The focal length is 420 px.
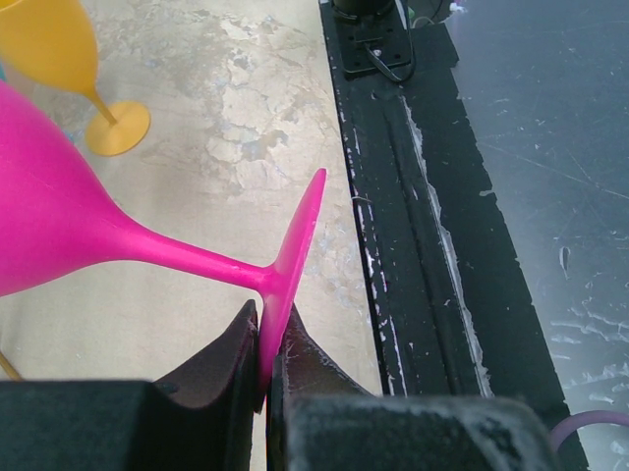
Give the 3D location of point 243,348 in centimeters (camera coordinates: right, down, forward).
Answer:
(-1.7, 2.7, 10.0)

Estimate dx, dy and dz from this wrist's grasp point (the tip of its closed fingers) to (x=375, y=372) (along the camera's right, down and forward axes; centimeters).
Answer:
(5.8, 7.2, 15.6)

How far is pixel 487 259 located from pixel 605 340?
9.0 centimetres

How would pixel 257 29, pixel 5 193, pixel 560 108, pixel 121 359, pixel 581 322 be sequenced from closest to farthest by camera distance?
pixel 5 193 < pixel 581 322 < pixel 121 359 < pixel 560 108 < pixel 257 29

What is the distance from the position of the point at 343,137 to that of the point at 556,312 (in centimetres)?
22.8

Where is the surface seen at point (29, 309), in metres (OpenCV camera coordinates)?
(-0.251, 0.065, 0.357)

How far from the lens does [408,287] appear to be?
325 millimetres

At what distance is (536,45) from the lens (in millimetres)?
417

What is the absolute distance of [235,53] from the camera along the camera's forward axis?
478 mm

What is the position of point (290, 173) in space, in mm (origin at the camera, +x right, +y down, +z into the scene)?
(-23, -58, 392)

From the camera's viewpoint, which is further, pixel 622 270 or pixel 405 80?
pixel 405 80

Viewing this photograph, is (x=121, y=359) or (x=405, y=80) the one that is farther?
(x=405, y=80)

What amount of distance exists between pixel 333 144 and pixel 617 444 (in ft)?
1.000

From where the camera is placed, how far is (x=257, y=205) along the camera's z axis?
0.380m

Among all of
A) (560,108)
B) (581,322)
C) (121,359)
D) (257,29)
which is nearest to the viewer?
(581,322)

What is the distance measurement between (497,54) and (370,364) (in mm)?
322

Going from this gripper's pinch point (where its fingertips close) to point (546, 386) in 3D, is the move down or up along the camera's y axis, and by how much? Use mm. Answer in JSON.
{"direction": "down", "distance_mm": 72}

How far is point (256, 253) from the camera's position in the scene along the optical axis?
35.8 centimetres

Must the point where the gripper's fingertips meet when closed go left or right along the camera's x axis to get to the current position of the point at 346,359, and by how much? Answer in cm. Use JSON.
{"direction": "right", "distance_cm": 3.8}

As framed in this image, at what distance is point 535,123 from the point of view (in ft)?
1.233

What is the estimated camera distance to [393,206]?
1.177 ft

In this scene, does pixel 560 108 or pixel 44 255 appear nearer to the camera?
pixel 44 255

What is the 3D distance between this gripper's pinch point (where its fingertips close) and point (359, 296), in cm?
19.1

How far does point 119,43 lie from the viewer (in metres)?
0.514

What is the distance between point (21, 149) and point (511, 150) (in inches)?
14.16

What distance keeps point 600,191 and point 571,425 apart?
182 mm

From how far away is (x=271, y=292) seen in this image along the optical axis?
0.121 m
